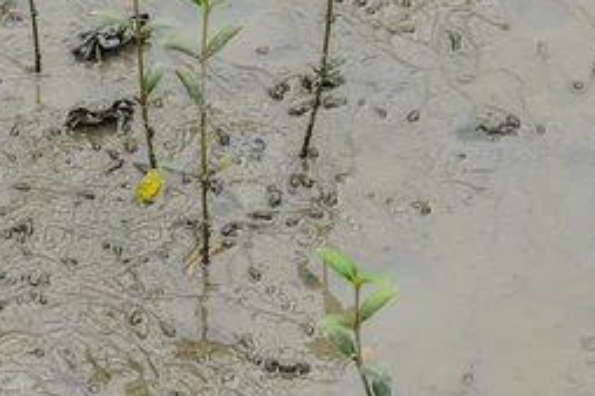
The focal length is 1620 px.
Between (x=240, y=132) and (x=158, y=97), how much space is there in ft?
1.02

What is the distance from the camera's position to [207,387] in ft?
15.2

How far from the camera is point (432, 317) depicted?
190 inches

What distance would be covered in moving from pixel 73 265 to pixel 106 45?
87 cm

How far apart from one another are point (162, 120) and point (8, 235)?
0.66 metres

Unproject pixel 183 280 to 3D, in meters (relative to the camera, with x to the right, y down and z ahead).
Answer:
(-0.34, 0.24, 4.85)

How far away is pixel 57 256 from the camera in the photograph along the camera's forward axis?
4.89 metres

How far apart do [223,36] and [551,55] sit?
137 cm

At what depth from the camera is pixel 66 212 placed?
16.4 feet

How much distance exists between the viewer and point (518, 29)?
5555 millimetres

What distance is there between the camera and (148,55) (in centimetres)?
545

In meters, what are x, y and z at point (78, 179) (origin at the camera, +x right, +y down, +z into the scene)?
(-0.69, -0.06, 5.07)

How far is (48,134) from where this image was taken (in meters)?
5.18

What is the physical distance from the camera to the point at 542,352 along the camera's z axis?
15.7 ft

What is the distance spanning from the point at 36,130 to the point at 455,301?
1449 mm

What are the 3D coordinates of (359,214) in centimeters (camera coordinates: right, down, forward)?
(19, 5, 503)

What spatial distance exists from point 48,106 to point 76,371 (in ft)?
3.35

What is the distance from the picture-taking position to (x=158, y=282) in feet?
15.9
